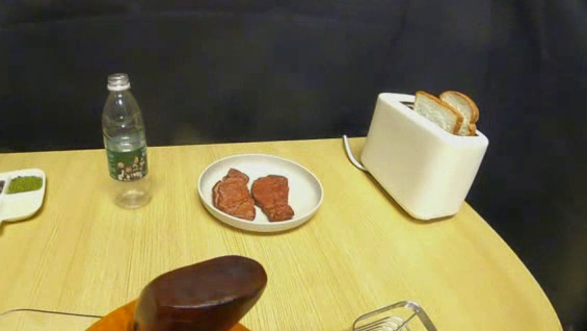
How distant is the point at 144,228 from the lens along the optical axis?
0.437 m

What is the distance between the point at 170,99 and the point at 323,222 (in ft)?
1.422

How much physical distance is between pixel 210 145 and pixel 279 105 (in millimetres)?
194

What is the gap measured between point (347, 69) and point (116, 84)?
546 millimetres

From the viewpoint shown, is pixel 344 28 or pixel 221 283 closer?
pixel 221 283

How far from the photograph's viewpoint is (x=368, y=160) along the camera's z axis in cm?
64.2

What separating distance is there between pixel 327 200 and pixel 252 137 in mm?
303

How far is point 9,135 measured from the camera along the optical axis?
58.1cm

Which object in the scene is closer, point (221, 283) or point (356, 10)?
point (221, 283)

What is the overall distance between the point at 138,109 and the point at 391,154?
0.419m

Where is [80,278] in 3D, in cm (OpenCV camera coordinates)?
(-24.7, 16.6, 32.9)

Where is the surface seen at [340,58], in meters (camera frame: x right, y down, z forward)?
(0.124, -0.270, 0.745)

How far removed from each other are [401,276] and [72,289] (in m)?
0.426

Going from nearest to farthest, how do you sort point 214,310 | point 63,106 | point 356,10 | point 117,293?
point 214,310 < point 117,293 < point 63,106 < point 356,10

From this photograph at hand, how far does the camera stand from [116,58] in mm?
581

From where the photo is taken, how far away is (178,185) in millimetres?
543

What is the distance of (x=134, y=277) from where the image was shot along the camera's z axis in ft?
1.163

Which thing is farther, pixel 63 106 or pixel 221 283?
pixel 63 106

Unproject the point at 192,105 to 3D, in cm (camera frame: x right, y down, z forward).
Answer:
(-21.5, -14.9, 69.6)

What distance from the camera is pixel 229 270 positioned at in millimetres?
82

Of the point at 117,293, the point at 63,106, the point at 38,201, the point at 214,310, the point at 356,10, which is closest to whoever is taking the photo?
the point at 214,310

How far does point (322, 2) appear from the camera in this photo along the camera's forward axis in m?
0.659

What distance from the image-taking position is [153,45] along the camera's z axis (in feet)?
1.948
